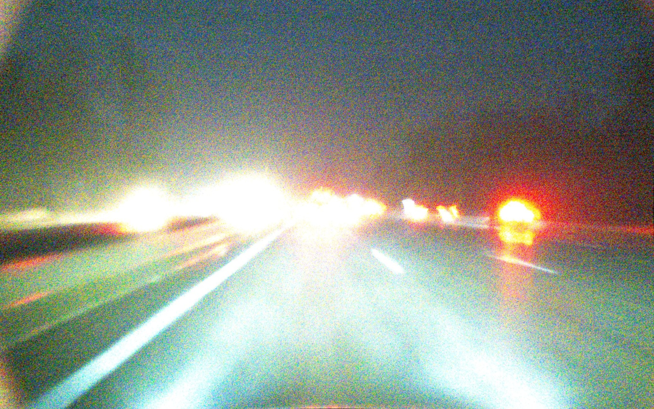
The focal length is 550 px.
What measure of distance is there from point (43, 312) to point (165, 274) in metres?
4.55

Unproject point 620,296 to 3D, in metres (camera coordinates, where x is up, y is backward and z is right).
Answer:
(-1.54, -9.39, 4.92)

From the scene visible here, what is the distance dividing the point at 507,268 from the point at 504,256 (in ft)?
10.6

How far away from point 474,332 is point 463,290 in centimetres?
370

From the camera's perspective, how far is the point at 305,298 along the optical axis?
9054 mm

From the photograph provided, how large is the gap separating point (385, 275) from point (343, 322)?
4828 millimetres

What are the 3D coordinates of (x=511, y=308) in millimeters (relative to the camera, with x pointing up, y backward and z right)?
(-1558, -8351, 2722)

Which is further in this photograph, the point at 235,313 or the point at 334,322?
the point at 235,313

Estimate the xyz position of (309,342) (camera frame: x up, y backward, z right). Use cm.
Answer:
(-153, -623, -26)

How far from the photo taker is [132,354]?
18.4ft

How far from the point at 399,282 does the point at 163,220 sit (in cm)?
1013

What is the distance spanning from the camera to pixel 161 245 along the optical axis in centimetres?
1177

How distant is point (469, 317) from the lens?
7628 millimetres

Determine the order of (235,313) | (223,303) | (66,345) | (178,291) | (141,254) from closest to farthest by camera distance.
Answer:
(66,345) → (235,313) → (223,303) → (178,291) → (141,254)

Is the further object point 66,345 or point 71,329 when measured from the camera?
point 71,329

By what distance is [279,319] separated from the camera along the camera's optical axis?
7.41m

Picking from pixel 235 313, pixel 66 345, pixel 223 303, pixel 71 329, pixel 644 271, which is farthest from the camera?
pixel 644 271

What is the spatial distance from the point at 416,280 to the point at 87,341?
6.86 meters

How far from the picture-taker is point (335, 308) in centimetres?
816

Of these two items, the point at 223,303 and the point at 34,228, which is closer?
the point at 223,303

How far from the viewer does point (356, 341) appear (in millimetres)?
6250

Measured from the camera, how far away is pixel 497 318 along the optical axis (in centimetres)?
760

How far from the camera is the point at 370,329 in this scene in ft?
22.5
